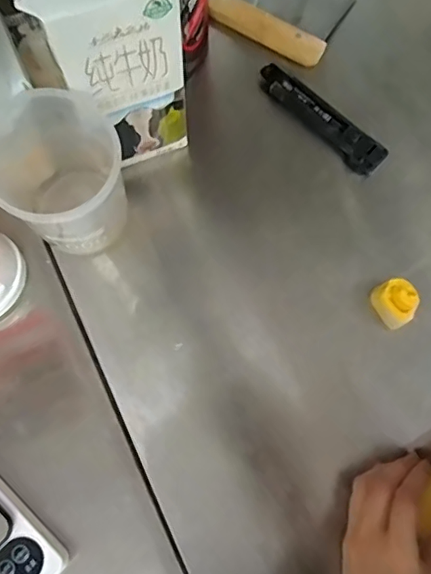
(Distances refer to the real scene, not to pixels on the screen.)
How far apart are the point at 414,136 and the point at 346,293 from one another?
17.2 cm

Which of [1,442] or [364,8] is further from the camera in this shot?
[364,8]

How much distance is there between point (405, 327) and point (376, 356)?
3.9 cm

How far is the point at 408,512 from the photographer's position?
0.385 meters

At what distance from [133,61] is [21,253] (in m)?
0.205

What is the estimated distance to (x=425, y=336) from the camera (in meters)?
0.482

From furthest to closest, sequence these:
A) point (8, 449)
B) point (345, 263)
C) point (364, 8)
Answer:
point (364, 8), point (345, 263), point (8, 449)

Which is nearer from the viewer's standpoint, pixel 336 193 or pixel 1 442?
pixel 1 442

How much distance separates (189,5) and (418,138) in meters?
0.255

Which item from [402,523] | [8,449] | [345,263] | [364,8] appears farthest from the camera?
[364,8]

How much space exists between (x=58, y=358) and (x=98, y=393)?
0.164ft

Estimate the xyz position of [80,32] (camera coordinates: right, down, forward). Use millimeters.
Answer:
(-90, -170, 350)

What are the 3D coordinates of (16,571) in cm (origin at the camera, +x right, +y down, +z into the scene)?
(-15.7, 22.5, 40.7)

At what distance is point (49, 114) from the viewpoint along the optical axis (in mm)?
411

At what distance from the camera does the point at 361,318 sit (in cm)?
49.2

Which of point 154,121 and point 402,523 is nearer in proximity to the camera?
point 402,523

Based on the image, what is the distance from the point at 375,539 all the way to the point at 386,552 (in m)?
0.011

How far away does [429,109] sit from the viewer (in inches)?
20.58

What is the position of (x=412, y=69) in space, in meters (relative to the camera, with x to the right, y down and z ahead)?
(0.205, -0.226, 0.537)

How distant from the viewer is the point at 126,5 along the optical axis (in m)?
0.346

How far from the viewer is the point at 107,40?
0.366 meters

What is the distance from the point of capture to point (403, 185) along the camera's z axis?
504mm

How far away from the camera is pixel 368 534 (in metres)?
0.380
